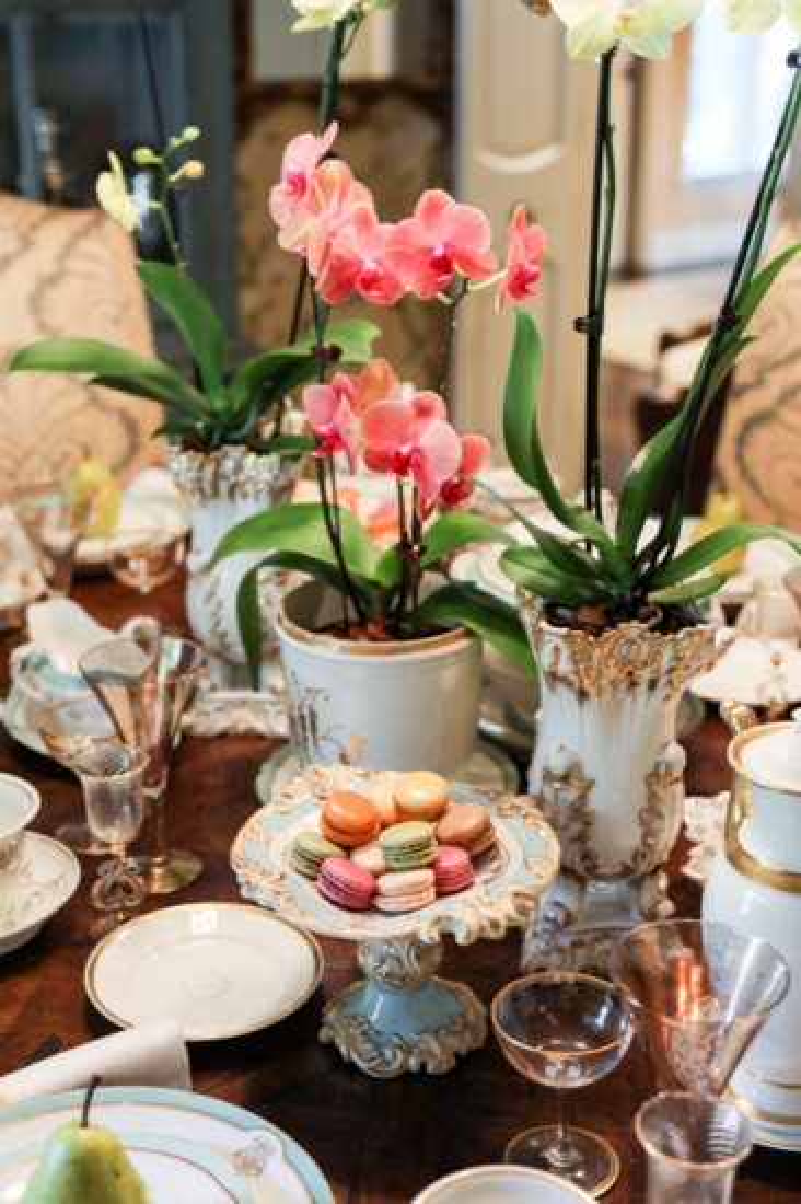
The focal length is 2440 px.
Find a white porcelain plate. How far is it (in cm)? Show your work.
Location: (204, 970)
Endpoints: (86, 975), (322, 966)
Apparent span = √((322 - 86)² + (975 - 966)²) = 236 px
Real span ≈ 16.7 cm
Depth = focal length × real span / apparent span = 2440 × 16.7 / 236 = 172.7 cm
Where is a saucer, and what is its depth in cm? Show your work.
Location: (473, 771)
Endpoints: (257, 776), (517, 769)
Apparent span = √((517 - 257)² + (776 - 769)²) = 260 px
Real span ≈ 21.1 cm
Depth = focal length × real span / apparent span = 2440 × 21.1 / 260 = 198.0 cm
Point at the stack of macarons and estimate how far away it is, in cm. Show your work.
Location: (392, 843)
Endpoints: (287, 861), (493, 826)
Apparent span = √((493 - 287)² + (861 - 826)²) = 209 px
Real span ≈ 14.0 cm
Depth = focal length × real span / apparent span = 2440 × 14.0 / 209 = 163.4 cm
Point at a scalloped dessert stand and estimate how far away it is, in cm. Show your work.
Location: (405, 940)
Endpoints: (274, 797), (484, 1038)
Apparent span = √((484 - 274)² + (1038 - 797)²) = 320 px
Real span ≈ 21.5 cm
Depth = focal length × real span / apparent span = 2440 × 21.5 / 320 = 163.9 cm
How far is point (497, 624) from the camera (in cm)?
187.8
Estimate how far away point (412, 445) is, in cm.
170.7
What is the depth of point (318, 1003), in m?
1.71
